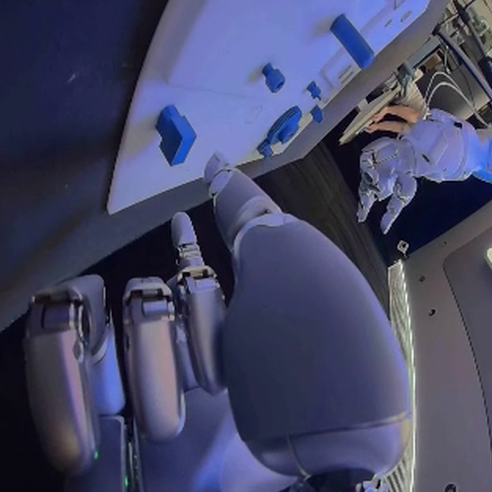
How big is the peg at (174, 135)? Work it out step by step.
Real span ≈ 3.0 cm
Edges: (162, 110), (186, 158)
Span in the image = √((186 − 162)² + (158 − 110)²) = 54 px
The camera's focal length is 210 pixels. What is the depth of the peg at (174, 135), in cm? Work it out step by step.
Depth = focal length × real span / span in the image = 210 × 3.0 / 54 = 11.7 cm
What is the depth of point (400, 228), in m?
2.285
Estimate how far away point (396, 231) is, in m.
2.310
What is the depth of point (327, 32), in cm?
12.4
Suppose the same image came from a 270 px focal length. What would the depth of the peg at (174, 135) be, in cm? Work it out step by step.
Depth = focal length × real span / span in the image = 270 × 3.0 / 54 = 15.0 cm
